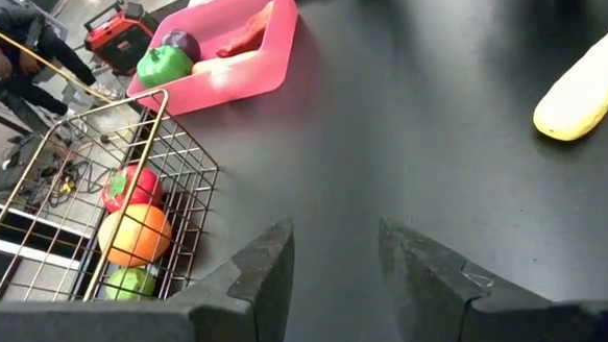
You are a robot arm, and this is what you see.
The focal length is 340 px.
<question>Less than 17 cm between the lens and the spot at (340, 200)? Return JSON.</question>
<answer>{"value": false}</answer>
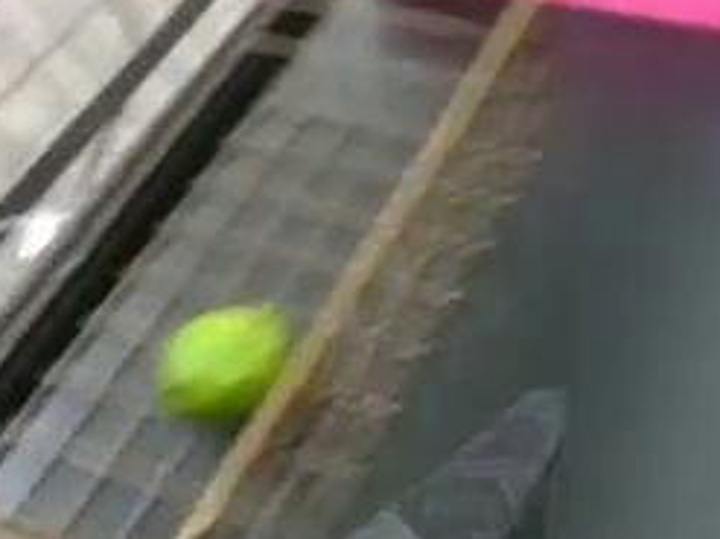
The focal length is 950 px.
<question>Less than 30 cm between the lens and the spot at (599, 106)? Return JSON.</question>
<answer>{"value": false}</answer>
